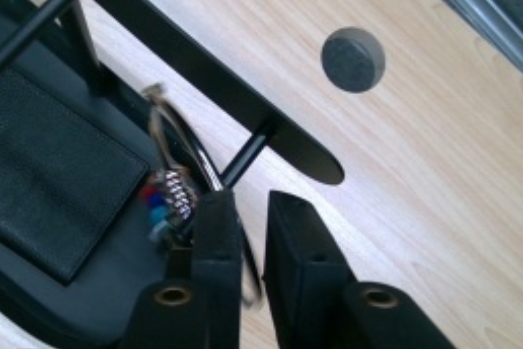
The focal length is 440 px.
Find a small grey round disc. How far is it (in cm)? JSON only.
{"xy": [353, 55], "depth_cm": 33.0}
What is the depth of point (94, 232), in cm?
28.1
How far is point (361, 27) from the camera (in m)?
0.333
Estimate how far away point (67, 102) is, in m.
0.299
